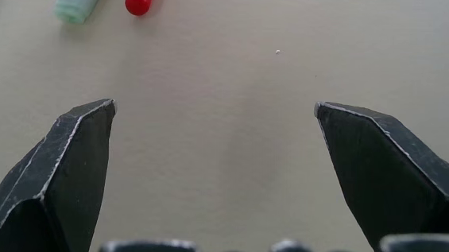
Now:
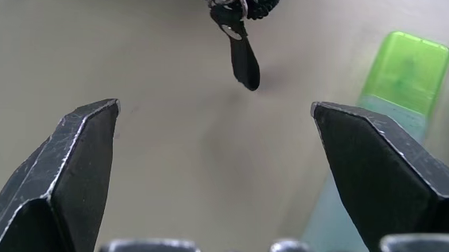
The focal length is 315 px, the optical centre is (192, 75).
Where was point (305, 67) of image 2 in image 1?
out of view
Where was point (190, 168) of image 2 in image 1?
out of view
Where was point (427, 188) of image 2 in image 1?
on the gripper
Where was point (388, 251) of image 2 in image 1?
on the gripper
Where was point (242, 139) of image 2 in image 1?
out of view
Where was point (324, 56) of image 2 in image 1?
out of view
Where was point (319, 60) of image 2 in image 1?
out of view
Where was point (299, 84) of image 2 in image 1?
out of view
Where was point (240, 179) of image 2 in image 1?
out of view
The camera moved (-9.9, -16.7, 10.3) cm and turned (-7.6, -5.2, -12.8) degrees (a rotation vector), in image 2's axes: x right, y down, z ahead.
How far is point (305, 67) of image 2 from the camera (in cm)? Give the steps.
Same point in image 1: out of view, so can't triangulate
Depth by eye ≈ 14.9 cm
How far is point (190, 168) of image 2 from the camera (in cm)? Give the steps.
Same point in image 1: out of view, so can't triangulate
Depth by eye ≈ 13.8 cm
